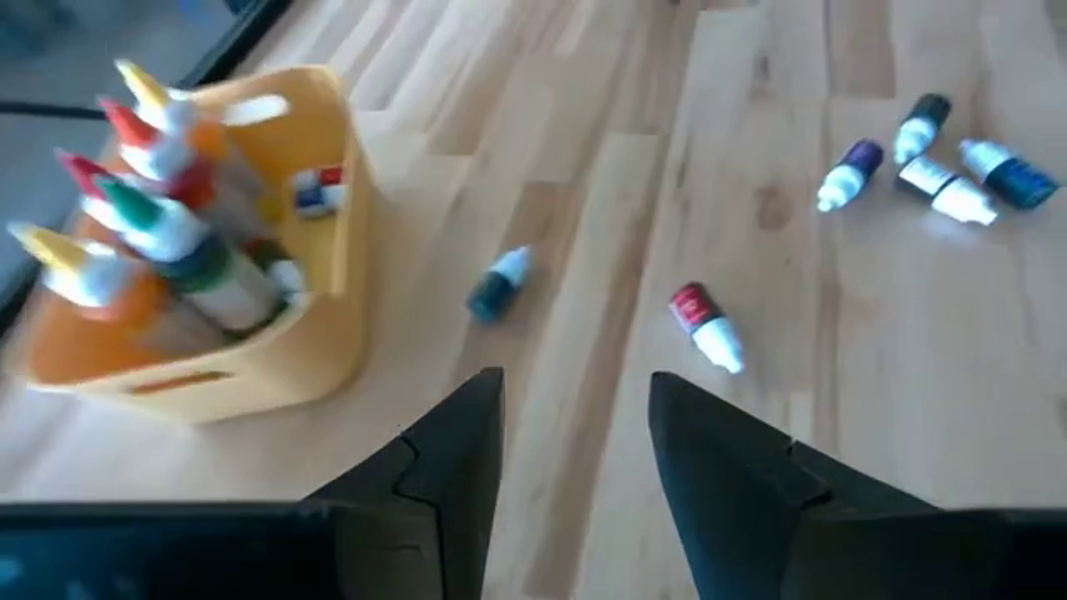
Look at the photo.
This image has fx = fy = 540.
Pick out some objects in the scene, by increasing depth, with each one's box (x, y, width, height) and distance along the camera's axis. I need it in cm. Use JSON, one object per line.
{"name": "orange squeeze bottle", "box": [8, 223, 219, 134], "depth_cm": 24.0}
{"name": "yellow plastic basket", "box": [12, 67, 365, 356], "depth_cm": 25.9}
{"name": "green squeeze bottle", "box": [95, 177, 192, 161], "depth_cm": 26.1}
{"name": "red small bottle", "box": [670, 282, 74, 93], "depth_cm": 26.9}
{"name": "blue small bottle", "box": [960, 140, 100, 70], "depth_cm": 27.1}
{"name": "red cap squeeze bottle", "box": [100, 98, 177, 147], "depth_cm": 28.5}
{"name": "purple small bottle", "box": [817, 138, 67, 74], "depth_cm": 29.3}
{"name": "blue small bottle", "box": [467, 247, 65, 76], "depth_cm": 29.8}
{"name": "black small bottle", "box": [894, 93, 58, 72], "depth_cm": 30.1}

